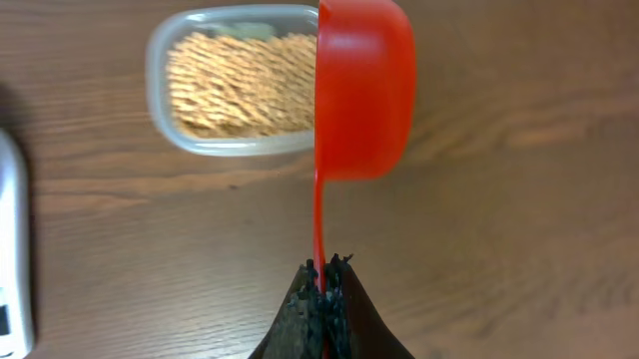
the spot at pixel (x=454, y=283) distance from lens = 32.2 cm
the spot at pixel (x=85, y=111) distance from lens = 31.0 cm
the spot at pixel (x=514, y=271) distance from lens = 33.1 cm
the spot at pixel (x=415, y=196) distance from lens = 33.2 cm
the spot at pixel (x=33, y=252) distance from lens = 28.5 cm
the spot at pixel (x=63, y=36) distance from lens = 31.9 cm
